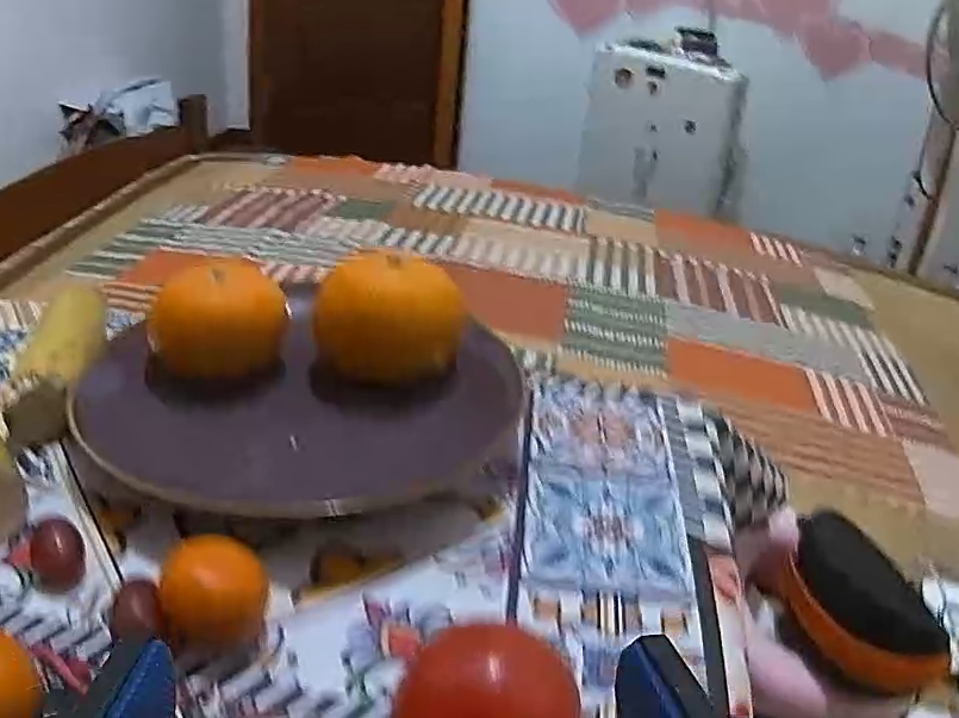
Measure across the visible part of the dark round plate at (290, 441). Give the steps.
Physical size ≈ 18.8 cm
Edges: (70, 404), (523, 404)
Size in the image = 523 - 70 = 453 px
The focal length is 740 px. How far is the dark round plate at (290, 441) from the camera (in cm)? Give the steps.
Distance = focal length × physical size / size in the image = 740 × 18.8 / 453 = 30.7 cm
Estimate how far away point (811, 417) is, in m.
0.709
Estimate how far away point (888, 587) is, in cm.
35.5
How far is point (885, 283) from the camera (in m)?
1.103
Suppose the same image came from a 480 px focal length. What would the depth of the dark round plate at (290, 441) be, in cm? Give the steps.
Distance = focal length × physical size / size in the image = 480 × 18.8 / 453 = 19.9 cm
